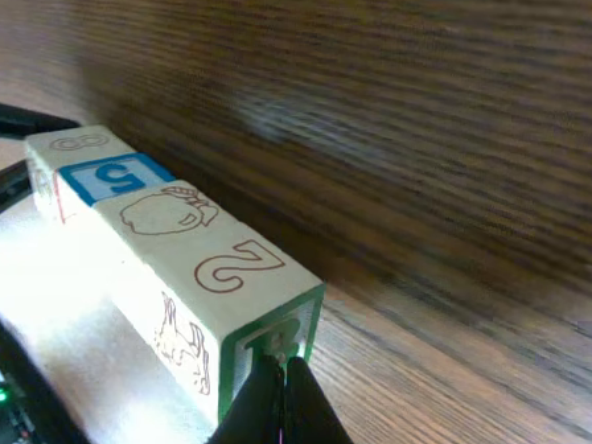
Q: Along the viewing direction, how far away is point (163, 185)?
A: Approximately 5.0 inches.
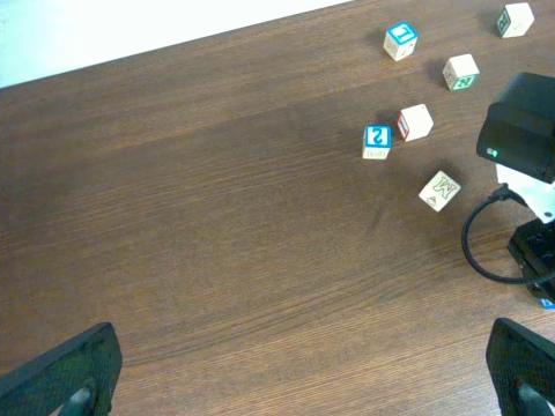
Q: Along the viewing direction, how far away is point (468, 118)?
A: Approximately 18.4 inches.
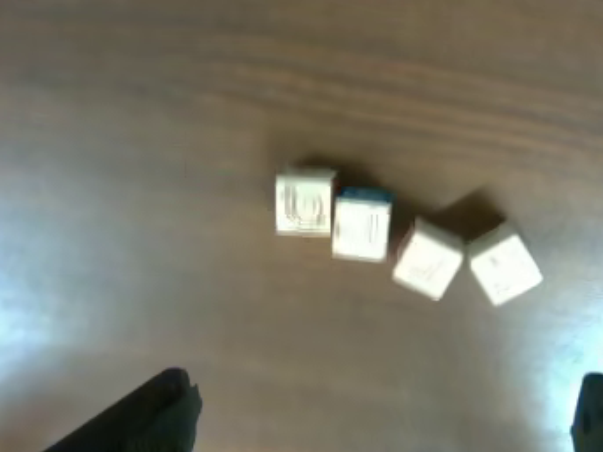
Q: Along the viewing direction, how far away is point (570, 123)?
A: Approximately 11.9 inches.
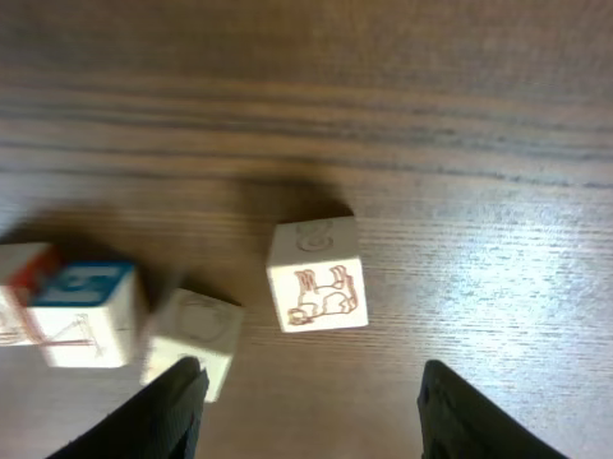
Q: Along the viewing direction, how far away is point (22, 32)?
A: Approximately 5.2 inches.
